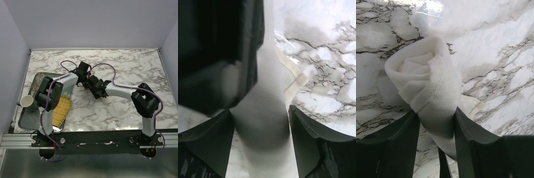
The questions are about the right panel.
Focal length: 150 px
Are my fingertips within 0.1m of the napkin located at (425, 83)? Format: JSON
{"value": true}
